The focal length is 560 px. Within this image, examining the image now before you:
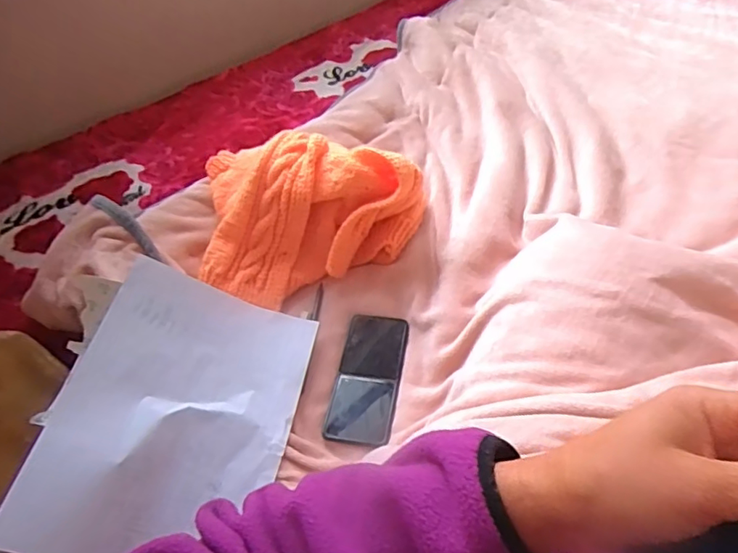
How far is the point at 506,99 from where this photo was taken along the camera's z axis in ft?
3.033

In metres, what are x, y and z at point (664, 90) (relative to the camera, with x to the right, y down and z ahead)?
(0.520, -0.327, 0.964)

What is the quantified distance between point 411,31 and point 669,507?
1.035 m

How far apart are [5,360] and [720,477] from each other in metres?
0.681

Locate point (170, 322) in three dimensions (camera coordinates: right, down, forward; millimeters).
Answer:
(-209, 49, 597)

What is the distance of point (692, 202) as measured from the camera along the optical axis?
78.2cm

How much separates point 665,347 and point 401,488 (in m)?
0.389

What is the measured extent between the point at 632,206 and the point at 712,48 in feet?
1.645

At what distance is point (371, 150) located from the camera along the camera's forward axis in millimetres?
656

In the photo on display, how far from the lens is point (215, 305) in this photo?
24.66 inches

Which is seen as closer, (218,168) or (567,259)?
(567,259)

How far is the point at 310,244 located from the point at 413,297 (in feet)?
0.470

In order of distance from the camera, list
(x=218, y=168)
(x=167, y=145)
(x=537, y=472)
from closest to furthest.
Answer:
(x=537, y=472) < (x=218, y=168) < (x=167, y=145)

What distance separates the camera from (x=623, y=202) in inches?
31.10

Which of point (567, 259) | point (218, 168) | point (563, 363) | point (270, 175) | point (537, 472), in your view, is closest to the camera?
point (537, 472)

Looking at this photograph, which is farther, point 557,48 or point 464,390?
point 557,48

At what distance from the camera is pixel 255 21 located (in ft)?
5.225

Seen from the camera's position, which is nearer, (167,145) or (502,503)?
(502,503)

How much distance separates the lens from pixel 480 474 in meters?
0.247

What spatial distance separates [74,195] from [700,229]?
0.905 metres

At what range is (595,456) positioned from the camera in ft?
0.733

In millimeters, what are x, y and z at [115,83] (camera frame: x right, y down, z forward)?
(-614, -468, 1406)

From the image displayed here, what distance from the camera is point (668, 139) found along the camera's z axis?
87.0cm
